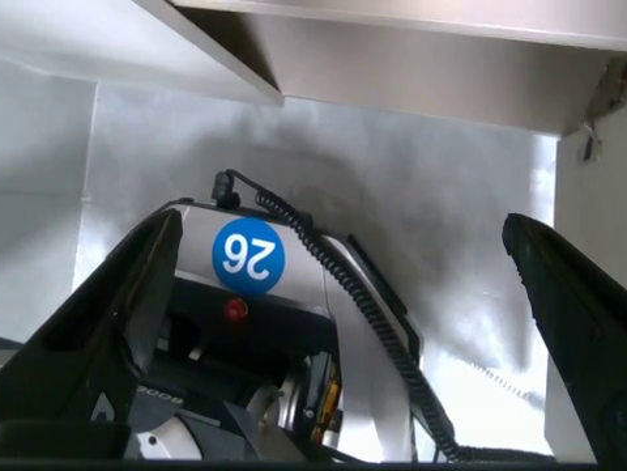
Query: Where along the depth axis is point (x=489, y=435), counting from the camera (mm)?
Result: 721
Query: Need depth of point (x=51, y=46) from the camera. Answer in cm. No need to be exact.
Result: 50
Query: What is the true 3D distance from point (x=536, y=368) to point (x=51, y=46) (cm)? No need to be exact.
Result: 82
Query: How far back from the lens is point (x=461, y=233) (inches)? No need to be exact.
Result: 27
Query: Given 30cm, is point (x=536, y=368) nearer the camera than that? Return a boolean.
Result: false
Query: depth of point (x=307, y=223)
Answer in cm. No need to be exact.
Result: 52
